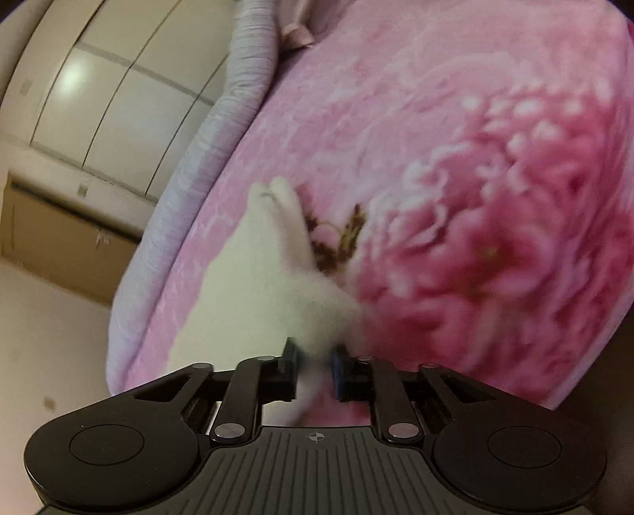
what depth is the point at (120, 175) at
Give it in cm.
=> About 178.5 centimeters
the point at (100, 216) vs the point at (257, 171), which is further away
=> The point at (100, 216)
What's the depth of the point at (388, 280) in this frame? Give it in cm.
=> About 16.5 centimeters
